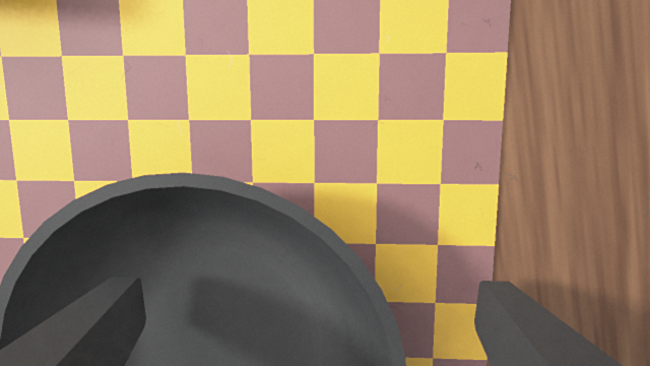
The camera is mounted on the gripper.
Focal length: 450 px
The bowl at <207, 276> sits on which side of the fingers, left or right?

left

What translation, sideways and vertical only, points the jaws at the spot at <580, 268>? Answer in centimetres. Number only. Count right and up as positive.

(7.1, 0.4)

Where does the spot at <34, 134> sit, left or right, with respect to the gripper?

left

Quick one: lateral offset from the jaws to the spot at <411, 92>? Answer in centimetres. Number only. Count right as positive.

2.5

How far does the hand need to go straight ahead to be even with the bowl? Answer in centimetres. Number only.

0.9

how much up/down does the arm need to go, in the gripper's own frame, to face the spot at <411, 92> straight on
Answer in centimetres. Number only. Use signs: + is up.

4.9

